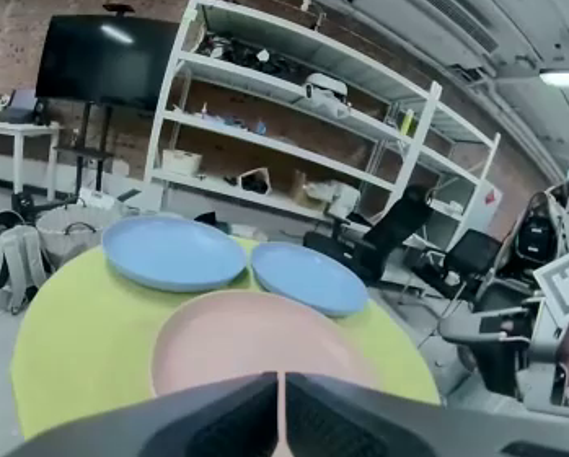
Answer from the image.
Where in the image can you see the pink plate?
<238, 338>
